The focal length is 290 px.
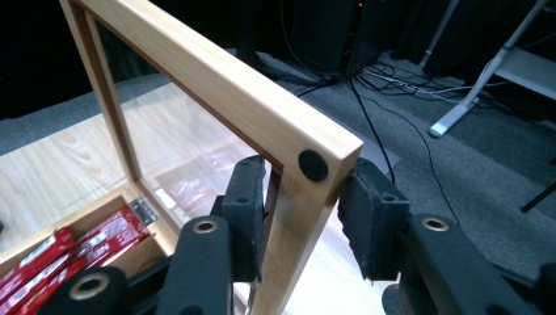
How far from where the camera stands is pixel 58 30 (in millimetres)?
1100

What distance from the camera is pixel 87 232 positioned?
309 mm

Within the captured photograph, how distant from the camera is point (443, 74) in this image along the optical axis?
1836 millimetres

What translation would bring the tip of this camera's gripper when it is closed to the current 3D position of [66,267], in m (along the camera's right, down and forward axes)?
(-0.213, 0.097, 0.161)

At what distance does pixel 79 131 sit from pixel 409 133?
1.456 meters

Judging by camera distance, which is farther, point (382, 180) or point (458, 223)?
point (458, 223)

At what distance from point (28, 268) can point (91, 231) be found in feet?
0.190

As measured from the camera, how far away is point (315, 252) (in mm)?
368

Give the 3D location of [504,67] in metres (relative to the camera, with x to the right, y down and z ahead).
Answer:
(1.155, -0.461, 1.434)

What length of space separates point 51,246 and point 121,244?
2.37 inches

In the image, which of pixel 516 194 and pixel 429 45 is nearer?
pixel 516 194

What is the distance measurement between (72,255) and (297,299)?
0.243m

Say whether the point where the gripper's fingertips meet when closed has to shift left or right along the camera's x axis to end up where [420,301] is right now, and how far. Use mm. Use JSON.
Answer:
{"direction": "right", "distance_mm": 24}

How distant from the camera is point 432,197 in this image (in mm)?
1238

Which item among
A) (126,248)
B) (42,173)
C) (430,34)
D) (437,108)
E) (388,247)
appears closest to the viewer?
(388,247)

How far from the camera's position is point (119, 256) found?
27.6 cm

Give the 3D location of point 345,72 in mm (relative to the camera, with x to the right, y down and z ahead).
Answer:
(391, -487, 1619)

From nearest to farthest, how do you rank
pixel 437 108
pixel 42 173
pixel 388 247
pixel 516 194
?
pixel 388 247 → pixel 42 173 → pixel 516 194 → pixel 437 108

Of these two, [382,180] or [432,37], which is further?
[432,37]

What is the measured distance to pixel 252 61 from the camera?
1.616 metres

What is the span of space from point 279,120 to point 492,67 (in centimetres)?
180.6

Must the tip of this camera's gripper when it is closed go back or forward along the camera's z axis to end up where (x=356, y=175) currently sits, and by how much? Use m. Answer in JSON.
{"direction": "back", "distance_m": 0.028}

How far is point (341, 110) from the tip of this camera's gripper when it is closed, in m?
1.521

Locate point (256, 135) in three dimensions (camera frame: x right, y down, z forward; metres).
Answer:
(-0.007, -0.008, 0.096)

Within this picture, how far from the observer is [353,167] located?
87 mm

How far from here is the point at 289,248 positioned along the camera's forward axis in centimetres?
12.0

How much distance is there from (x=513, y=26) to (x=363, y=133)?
96.4 cm
